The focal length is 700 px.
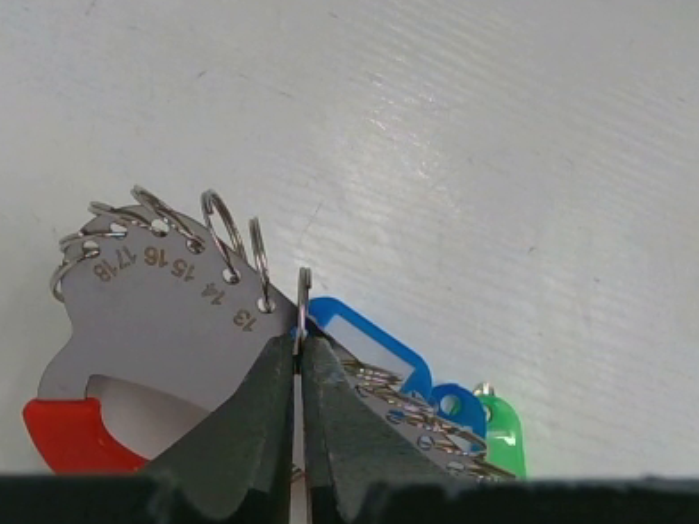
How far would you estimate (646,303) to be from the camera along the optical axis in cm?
23.2

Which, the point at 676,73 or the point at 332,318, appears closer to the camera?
the point at 332,318

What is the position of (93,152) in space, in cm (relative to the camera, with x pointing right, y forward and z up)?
(-8.1, 21.5, 3.4)

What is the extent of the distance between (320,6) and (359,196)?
2.66 inches

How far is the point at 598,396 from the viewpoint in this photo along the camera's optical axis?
8.79 inches

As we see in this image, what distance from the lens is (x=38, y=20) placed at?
221 mm

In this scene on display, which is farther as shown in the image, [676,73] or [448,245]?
[676,73]

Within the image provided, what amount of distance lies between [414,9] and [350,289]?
9.9 cm

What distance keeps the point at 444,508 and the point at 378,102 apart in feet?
0.687

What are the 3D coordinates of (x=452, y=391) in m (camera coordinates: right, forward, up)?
(0.031, 0.214, -0.039)

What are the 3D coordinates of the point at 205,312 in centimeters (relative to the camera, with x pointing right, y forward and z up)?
(-3.1, 15.0, -1.1)

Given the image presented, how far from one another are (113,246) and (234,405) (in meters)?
0.060

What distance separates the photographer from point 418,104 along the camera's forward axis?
0.768 feet

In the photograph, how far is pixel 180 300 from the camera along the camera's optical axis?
0.149 meters

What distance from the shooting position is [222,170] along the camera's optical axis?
22.0cm

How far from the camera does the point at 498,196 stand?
23.2cm

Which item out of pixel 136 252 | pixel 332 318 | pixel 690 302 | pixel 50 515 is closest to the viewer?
pixel 50 515

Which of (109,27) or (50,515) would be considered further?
(109,27)

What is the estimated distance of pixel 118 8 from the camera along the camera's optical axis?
0.742 ft

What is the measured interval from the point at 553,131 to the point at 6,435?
0.647 feet

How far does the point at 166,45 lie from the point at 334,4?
0.190 ft

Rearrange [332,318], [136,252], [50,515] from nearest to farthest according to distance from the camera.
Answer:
[50,515] < [136,252] < [332,318]

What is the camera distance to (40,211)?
20.9cm
